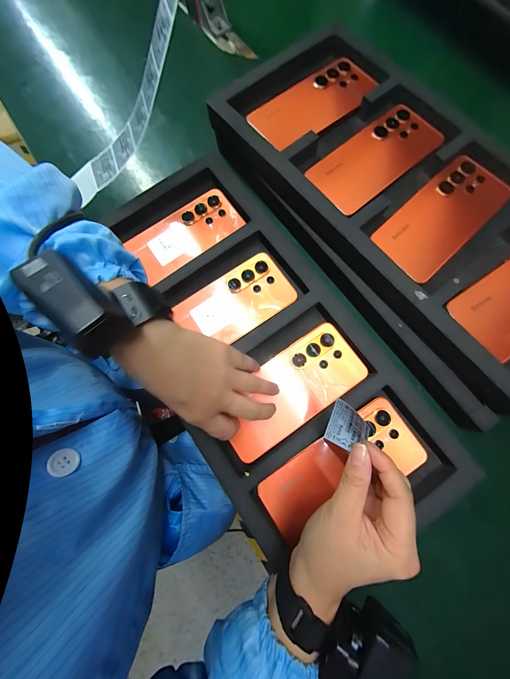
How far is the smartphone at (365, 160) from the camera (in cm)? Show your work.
Edge pixels: (325, 196), (423, 118)
True span parallel to the image plane ≈ 15.0 cm
Span in the image = √((423 − 325)² + (196 − 118)²) = 125 px
Focal length ≈ 240 px
Distance from the camera = focal length × true span ÷ span in the image = 240 × 15.0 ÷ 125 = 28.8 cm
